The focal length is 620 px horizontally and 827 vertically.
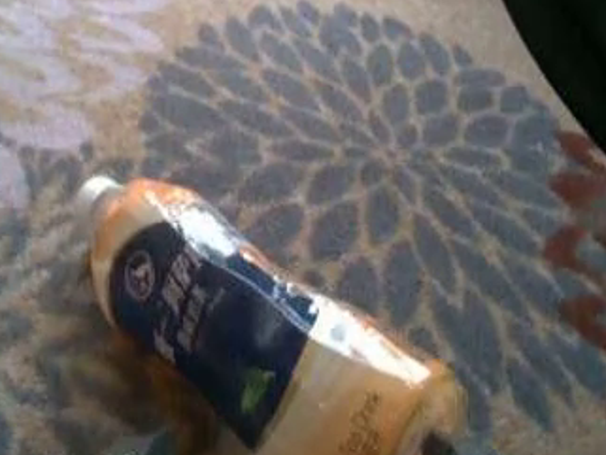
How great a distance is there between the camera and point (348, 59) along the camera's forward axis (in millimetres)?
533

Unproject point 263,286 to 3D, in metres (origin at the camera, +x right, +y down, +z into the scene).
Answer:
(-0.016, 0.018, 0.247)

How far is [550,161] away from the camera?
1.622 feet

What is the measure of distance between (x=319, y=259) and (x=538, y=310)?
0.14 m

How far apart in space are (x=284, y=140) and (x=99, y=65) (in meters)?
0.15

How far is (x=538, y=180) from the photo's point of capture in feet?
1.55

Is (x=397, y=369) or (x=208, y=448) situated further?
(x=208, y=448)

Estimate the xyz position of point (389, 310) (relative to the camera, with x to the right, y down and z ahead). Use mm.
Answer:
(49, 36, 355)

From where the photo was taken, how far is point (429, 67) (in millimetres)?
552

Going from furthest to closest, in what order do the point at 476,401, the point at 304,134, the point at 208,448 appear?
the point at 304,134
the point at 476,401
the point at 208,448

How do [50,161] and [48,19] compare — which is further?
[48,19]

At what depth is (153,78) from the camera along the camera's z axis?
1.489 ft

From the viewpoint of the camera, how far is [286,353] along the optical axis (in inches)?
8.94

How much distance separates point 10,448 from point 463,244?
0.28 meters

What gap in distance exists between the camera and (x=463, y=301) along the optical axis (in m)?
0.37

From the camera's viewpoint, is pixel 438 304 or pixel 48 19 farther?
pixel 48 19

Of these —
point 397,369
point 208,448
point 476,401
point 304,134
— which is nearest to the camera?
point 397,369

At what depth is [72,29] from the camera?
0.47 meters

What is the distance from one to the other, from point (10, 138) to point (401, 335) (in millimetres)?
258

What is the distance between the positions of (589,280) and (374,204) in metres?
0.14

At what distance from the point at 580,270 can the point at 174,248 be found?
283 mm

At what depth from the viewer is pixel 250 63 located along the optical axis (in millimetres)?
495

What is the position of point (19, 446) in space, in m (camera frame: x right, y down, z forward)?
(-0.123, 0.071, 0.257)
